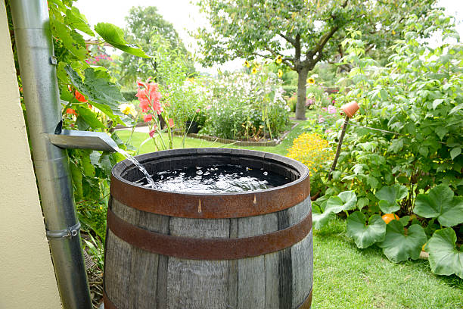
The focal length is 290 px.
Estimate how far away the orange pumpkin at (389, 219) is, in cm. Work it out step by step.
Opposite edges: (383, 220), (396, 214)
Physical size ≈ 12.2 cm
Size in the image = √((396 - 383)² + (220 - 214)²) = 14 px
Distance from the camera = focal length · physical size / size in the image = 290 · 12.2 / 14 = 252.7 cm
